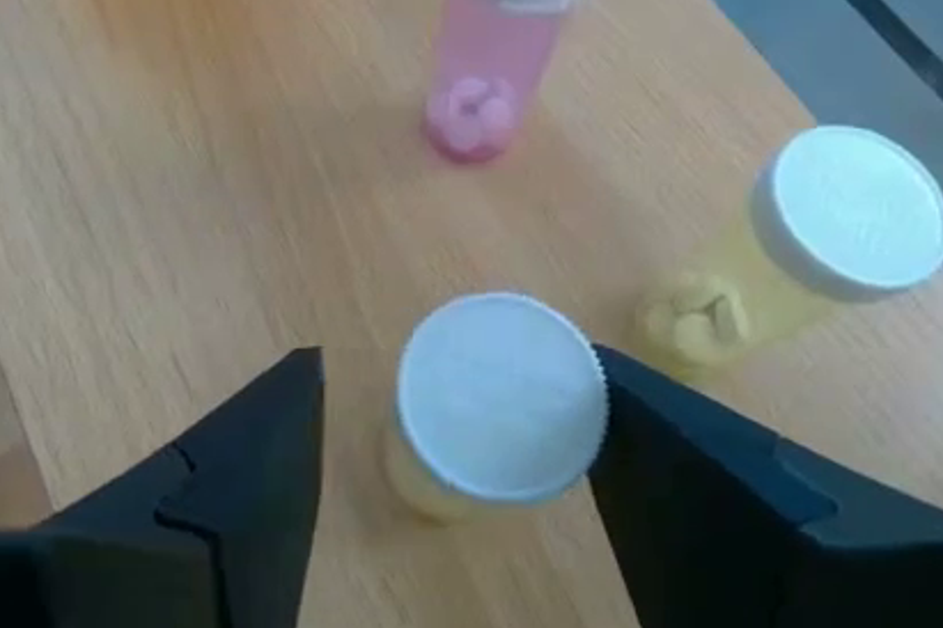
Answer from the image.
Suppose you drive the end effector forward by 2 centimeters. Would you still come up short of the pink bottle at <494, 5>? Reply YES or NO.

YES

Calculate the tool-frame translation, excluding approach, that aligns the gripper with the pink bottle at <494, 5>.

0.6 centimeters to the right; 5.1 centimeters up

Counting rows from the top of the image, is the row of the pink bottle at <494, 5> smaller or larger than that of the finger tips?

smaller

